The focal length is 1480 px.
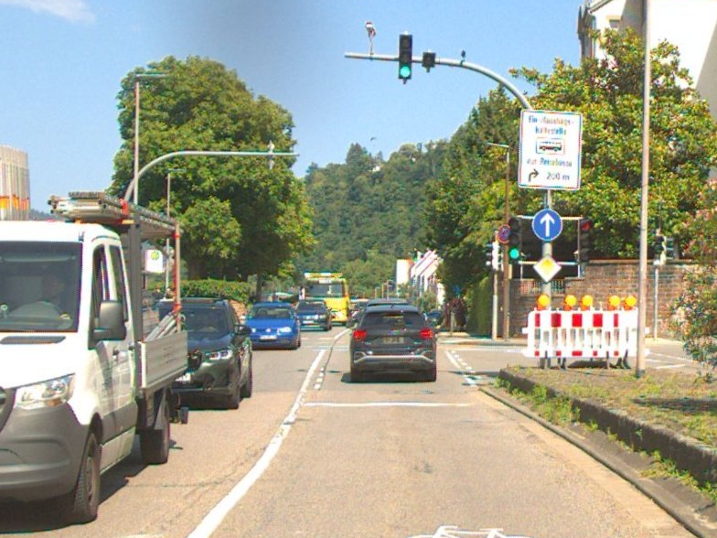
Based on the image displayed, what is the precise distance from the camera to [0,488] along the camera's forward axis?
1069cm

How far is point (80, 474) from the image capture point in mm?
11030

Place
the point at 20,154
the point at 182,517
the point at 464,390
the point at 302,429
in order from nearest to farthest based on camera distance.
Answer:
the point at 182,517 → the point at 20,154 → the point at 302,429 → the point at 464,390

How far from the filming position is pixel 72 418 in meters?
10.9

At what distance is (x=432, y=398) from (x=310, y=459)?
973 centimetres

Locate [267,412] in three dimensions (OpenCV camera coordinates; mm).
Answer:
(-1344, 2026, 22159)

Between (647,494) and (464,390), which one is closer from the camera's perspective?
(647,494)

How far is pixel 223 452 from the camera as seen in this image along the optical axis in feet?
53.8

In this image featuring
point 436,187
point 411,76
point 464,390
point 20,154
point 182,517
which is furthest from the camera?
point 436,187

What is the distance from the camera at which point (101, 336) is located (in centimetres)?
1187

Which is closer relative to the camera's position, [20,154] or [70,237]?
[70,237]

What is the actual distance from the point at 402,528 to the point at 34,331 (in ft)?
10.4

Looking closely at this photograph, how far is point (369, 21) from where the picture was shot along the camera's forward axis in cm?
2968

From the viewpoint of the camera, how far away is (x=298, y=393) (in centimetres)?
2623

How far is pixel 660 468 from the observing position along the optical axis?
13245 millimetres

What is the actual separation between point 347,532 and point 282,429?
27.4 ft

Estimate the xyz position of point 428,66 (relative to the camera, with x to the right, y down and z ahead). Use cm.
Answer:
(140, -384, 2957)

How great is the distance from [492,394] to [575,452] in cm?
1008

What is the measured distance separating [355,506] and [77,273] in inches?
120

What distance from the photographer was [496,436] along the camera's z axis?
18067 millimetres

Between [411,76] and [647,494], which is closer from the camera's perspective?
[647,494]

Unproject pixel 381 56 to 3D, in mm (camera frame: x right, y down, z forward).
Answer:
(484, -4035, 29700)

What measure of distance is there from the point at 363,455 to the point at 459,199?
53117mm
